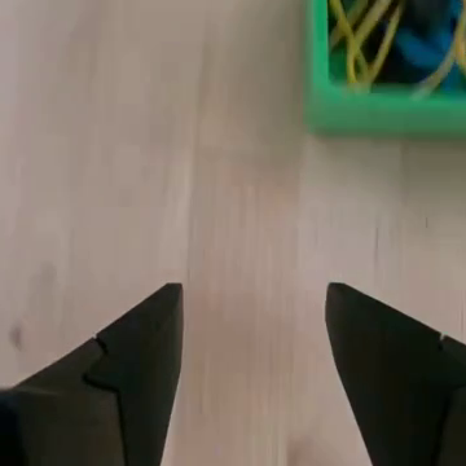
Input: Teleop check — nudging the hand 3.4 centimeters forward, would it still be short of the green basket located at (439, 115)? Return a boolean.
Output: true
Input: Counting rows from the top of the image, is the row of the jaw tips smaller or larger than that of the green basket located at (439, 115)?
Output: larger
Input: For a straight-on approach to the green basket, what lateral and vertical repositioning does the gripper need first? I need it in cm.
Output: right: 8 and up: 4
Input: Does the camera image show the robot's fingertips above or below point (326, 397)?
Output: above
